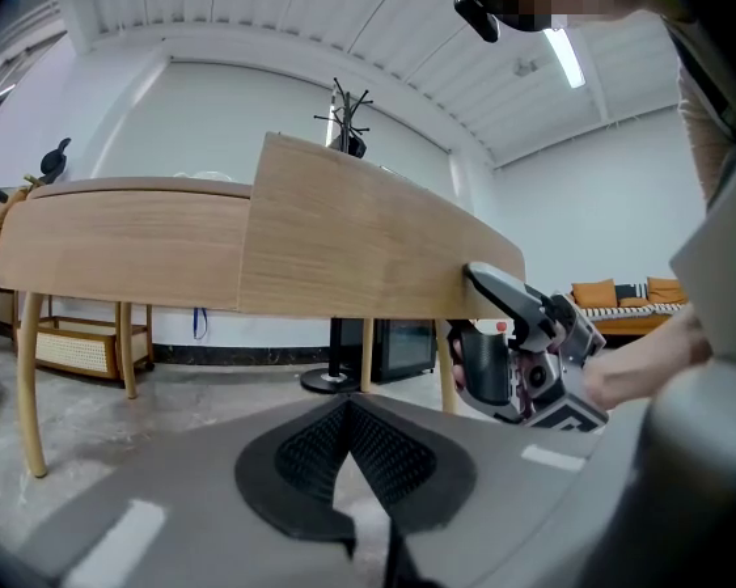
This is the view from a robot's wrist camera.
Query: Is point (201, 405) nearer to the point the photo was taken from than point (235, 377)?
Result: Yes
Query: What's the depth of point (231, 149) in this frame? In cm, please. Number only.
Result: 105.6
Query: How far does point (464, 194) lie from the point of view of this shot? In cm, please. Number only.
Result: 236.0
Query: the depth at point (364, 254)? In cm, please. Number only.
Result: 14.2
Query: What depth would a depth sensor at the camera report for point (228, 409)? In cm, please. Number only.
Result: 47.8
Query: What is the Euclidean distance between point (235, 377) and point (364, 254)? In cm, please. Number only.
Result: 93.3
